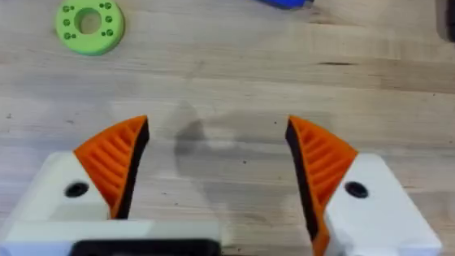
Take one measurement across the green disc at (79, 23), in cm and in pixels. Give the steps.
Actual size ≈ 9.3 cm
Opposite edges: (55, 23), (123, 23)
Apparent size = 123 - 55 = 68 px
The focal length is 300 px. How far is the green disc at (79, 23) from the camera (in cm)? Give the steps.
Depth = focal length * actual size / apparent size = 300 * 9.3 / 68 = 41.0 cm
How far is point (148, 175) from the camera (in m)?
0.422
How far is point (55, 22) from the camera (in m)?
0.432
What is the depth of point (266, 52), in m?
0.439
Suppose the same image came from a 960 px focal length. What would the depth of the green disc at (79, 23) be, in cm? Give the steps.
Depth = focal length * actual size / apparent size = 960 * 9.3 / 68 = 131.3 cm
